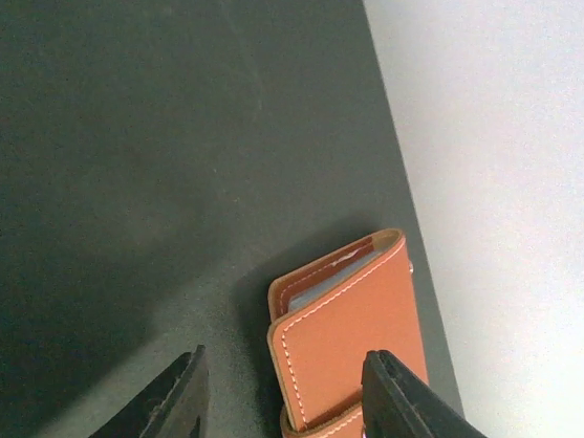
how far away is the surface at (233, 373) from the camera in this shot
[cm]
12.7 centimetres.
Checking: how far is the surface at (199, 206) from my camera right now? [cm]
11.8 centimetres.
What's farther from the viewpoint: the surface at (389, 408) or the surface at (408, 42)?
The surface at (408, 42).
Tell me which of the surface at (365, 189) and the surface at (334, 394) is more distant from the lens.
The surface at (365, 189).
